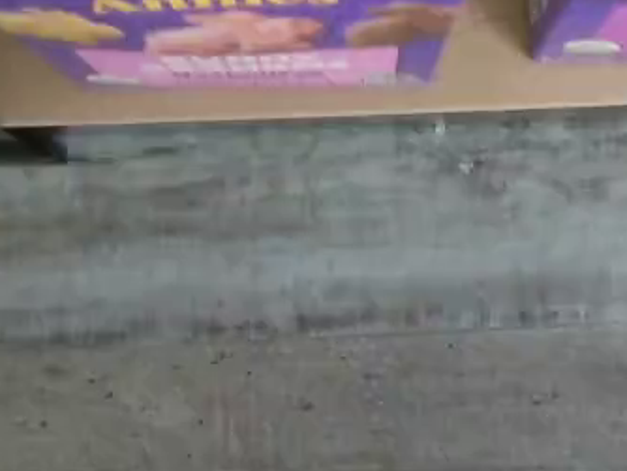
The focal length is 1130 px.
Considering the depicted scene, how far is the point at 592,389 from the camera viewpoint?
1.633 feet

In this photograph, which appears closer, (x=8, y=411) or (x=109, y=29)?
(x=109, y=29)

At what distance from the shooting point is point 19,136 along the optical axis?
1.576 feet

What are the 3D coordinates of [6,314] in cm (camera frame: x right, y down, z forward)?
(-14.0, 3.6, 52.0)

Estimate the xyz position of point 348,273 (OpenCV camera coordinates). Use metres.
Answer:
(0.016, 0.017, 0.511)

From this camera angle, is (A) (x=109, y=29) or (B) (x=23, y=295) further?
(B) (x=23, y=295)

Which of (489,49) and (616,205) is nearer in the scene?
(489,49)

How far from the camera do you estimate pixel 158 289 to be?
0.52 m

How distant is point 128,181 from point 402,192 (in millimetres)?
126

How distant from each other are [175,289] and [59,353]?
0.197 ft

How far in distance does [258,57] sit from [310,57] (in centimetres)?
1.7

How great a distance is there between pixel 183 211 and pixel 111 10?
0.696ft

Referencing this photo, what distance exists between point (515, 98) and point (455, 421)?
0.15 m

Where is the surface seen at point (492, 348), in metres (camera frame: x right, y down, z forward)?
(0.080, 0.050, 0.503)

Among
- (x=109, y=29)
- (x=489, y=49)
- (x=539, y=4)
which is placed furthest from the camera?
(x=489, y=49)

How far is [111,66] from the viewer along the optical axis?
1.292 ft

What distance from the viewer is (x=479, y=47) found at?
0.44 meters

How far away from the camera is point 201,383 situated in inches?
20.09

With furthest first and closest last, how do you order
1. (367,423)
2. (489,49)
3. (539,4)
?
(367,423)
(489,49)
(539,4)

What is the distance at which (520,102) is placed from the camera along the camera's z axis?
0.45 metres

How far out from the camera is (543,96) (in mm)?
444

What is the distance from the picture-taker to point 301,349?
50.9 cm

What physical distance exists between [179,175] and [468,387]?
16.3 cm
